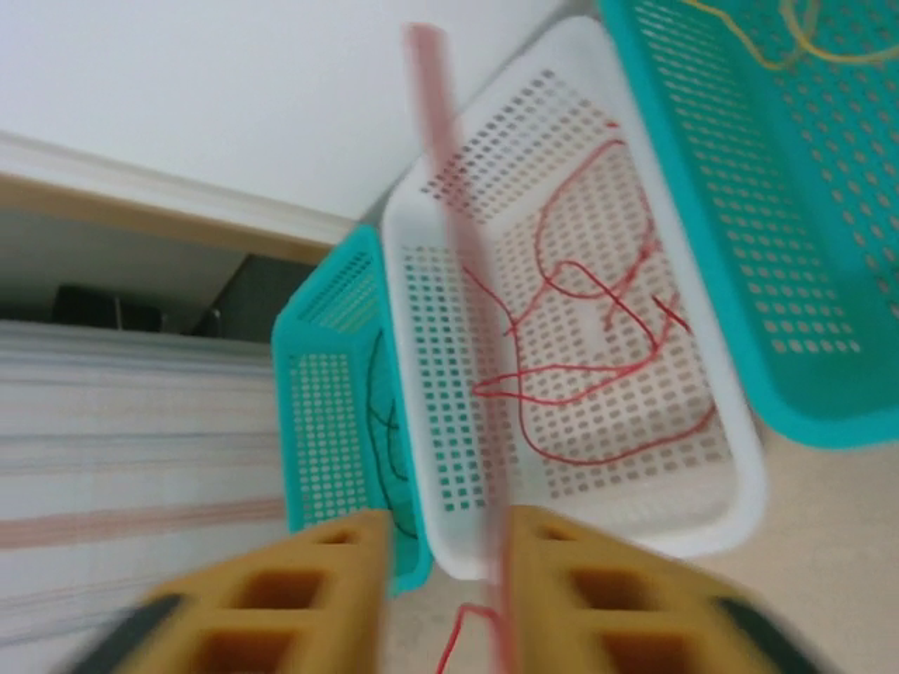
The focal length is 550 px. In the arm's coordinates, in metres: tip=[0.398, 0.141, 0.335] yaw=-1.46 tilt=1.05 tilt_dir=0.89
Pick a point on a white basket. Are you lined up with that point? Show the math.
White basket: at (681, 487)
Spot straight below the gripper: right of the picture
Error right in the picture ~ -0.136 m
Error up in the picture ~ -0.014 m
Picture right, in the arm's axes = (cos(yaw), sin(yaw)) = (cos(-1.46), sin(-1.46)) = (0.111, -0.994)
Picture up, in the arm's axes = (-sin(yaw), cos(yaw)) = (0.994, 0.111)
Move = error right * picture right + error up * picture up = -0.136 * (0.111, -0.994) + (-0.014) * (0.994, 0.111) = (-0.029, 0.134) m
New position = tip + move = (0.398, 0.141) + (-0.029, 0.134) = (0.369, 0.275) m
Length of the move = sqrt((-0.029)**2 + 0.134**2) = 0.137 m
Lined up (within 0.02 m)? 0.137 >= 0.02, so no
